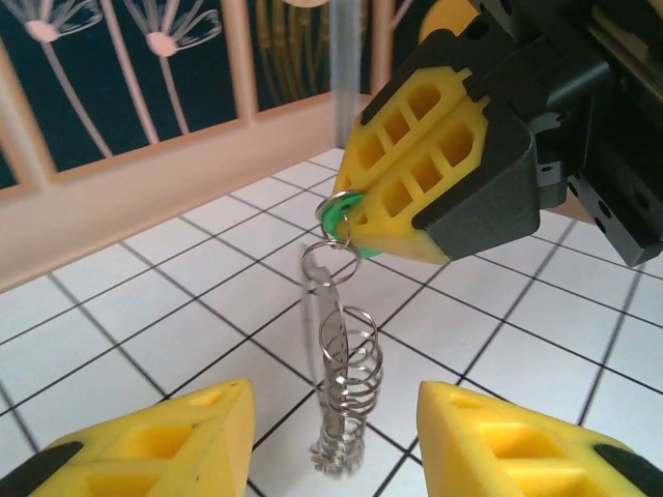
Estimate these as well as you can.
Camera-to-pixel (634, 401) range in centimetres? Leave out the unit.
36.8

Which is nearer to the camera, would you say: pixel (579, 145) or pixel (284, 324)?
pixel (579, 145)

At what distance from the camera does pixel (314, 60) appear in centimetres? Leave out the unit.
81.7

